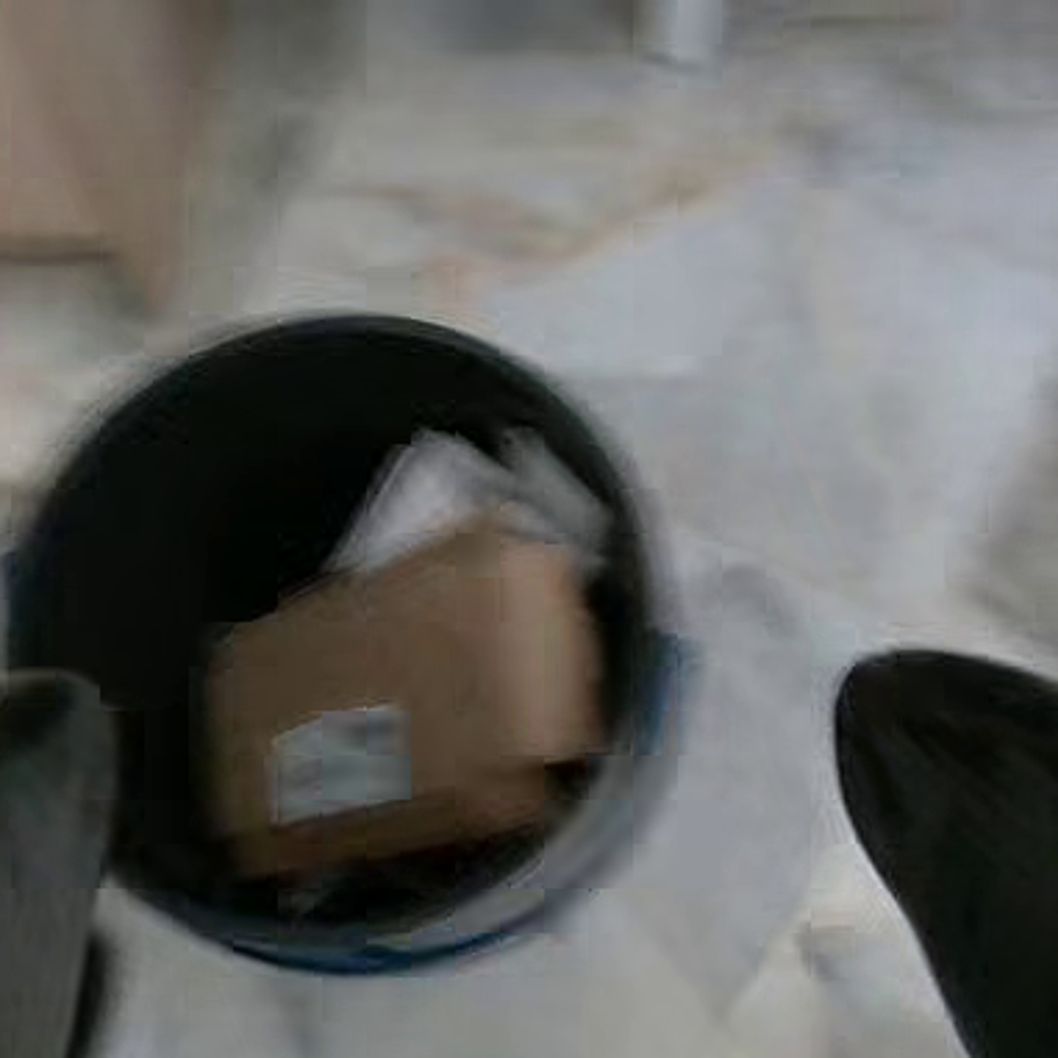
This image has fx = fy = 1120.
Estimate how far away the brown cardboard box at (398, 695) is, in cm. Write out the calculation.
True span ≈ 15.4 cm
Edge pixels: (368, 575), (435, 844)
Span in the image = √((435 − 368)² + (844 − 575)²) = 277 px
Depth = focal length × true span / span in the image = 1120 × 15.4 / 277 = 62.3 cm
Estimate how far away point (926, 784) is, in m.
0.087
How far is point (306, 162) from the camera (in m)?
0.918
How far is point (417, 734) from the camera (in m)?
0.573
